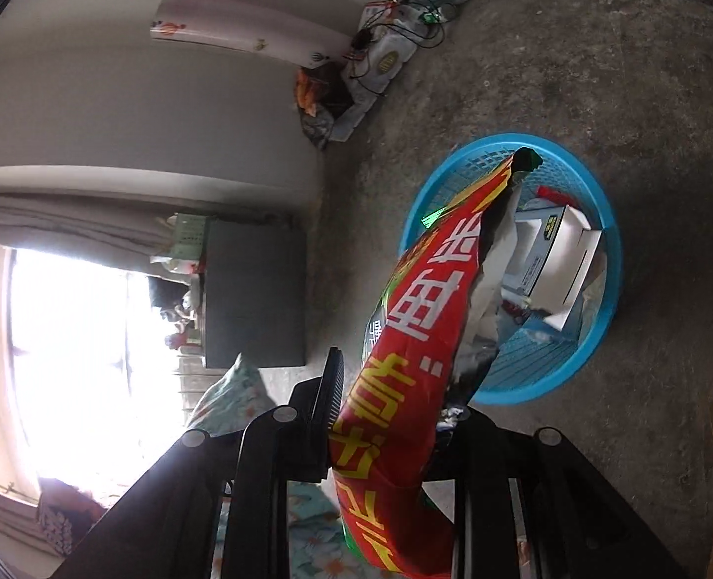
Operator: Work out how far the red-and-green bag at (412, 352) is from the camera's viewpoint. (Unit: inches)
Robot: about 3.1in
Operator: Which has the larger distance to the camera, the blue basket at (603, 312) or the spot at (487, 443)?
Robot: the blue basket at (603, 312)
Operator: Which is farther out, the spot at (158, 345) or the spot at (433, 192)?
Robot: the spot at (158, 345)
Operator: Checking: how far is the spot at (239, 51) from my camera right now? (Unit: inches)
Robot: about 31.0in
Operator: Along the viewing direction, how far away is the spot at (140, 457)? (Unit: inches)
Robot: about 70.9in
Operator: Can you see whether the spot at (353, 105) or the spot at (502, 199) is farther from the camera?
Robot: the spot at (353, 105)
Operator: Find the real distance, not the image one, between the red-and-green bag at (412, 352) and the blue basket at (603, 312). (Unit: inches)
Robot: about 6.7in
